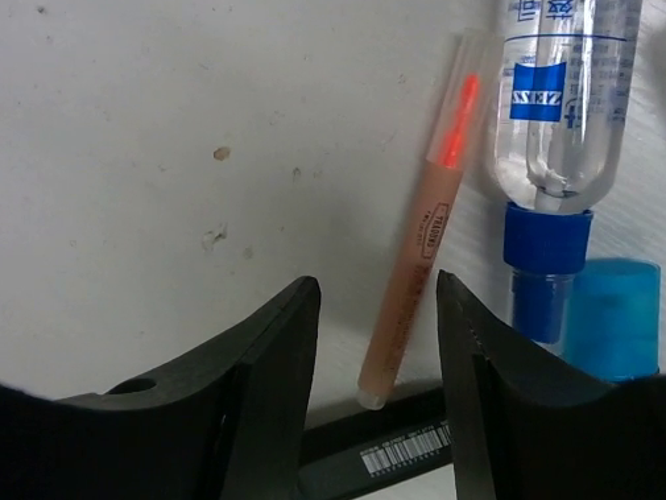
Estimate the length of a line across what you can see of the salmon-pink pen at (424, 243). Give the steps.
Physical span ≈ 12.1 cm
Edge pixels: (374, 409), (488, 34)
Span in pixels = √((488 − 374)² + (409 − 34)²) = 392 px
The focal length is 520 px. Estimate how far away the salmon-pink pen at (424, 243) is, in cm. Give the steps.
Distance = focal length × physical span ÷ span in pixels = 520 × 12.1 ÷ 392 = 16.1 cm
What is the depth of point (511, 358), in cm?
8.5
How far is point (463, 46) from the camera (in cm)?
15.0
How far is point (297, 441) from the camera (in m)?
0.112
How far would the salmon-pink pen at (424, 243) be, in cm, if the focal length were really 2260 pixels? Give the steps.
Distance = focal length × physical span ÷ span in pixels = 2260 × 12.1 ÷ 392 = 69.8 cm
